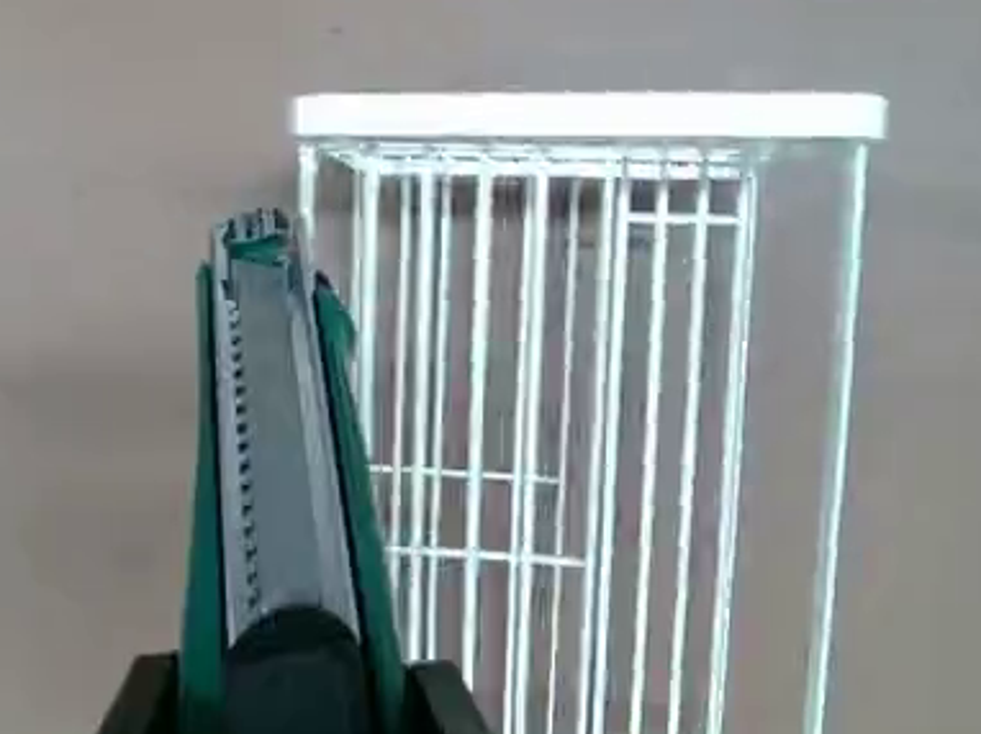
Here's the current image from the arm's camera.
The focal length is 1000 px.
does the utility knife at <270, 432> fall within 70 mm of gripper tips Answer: yes
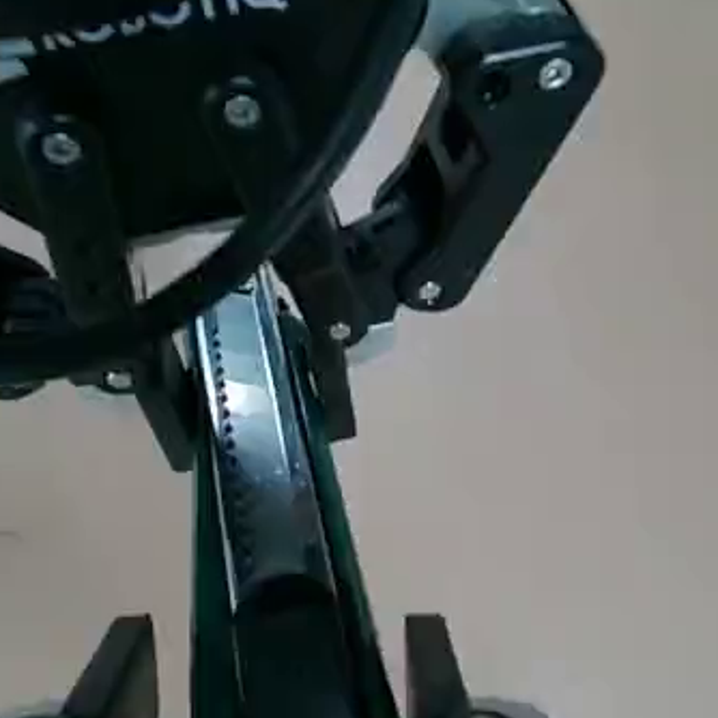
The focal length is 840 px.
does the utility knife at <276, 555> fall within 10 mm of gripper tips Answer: no
